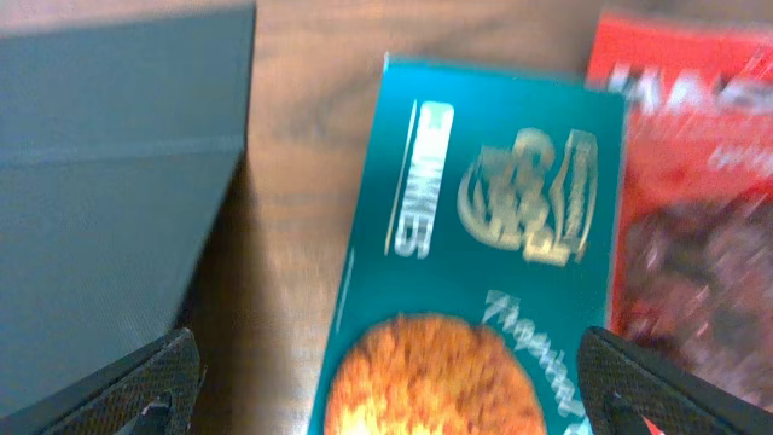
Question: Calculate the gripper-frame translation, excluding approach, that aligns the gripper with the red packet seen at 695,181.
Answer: Right 4.0 in; up 1.1 in

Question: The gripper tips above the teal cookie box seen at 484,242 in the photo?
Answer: No

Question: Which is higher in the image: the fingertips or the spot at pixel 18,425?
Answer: The fingertips

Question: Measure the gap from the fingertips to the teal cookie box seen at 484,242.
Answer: 1.8 in

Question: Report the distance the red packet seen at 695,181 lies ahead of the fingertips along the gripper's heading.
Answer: 2.0 in

